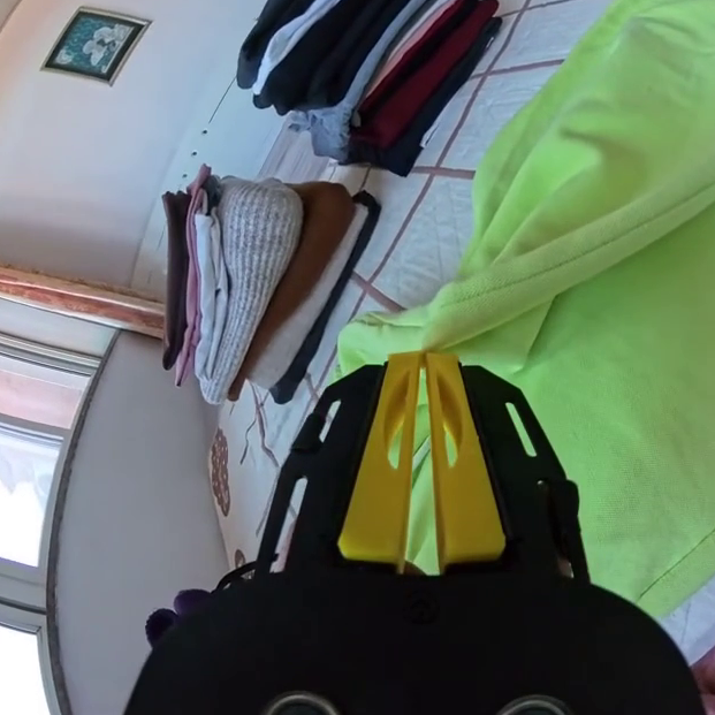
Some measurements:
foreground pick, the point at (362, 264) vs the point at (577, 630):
the point at (577, 630)
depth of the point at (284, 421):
72.4 centimetres
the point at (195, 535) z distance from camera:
108.5 centimetres
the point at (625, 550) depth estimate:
15.9 centimetres
